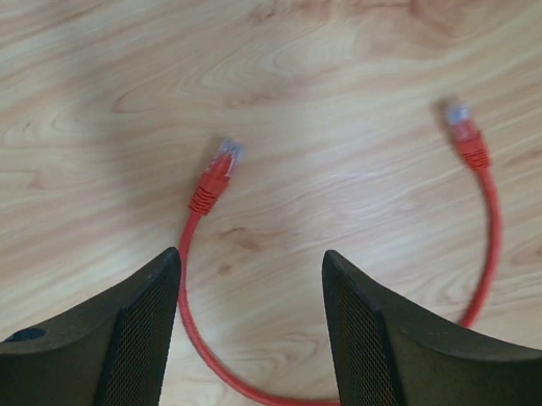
The depth gap between point (93, 54) and the farther point (226, 300) is 4 centimeters.
The depth gap between point (78, 181) and the farther point (497, 140) is 4 centimeters.
The distance between the camera and point (464, 273) comes out to 27 centimeters.
Point (17, 303) is at a depth of 22 centimeters.
The depth of point (473, 40) is 23 centimeters.
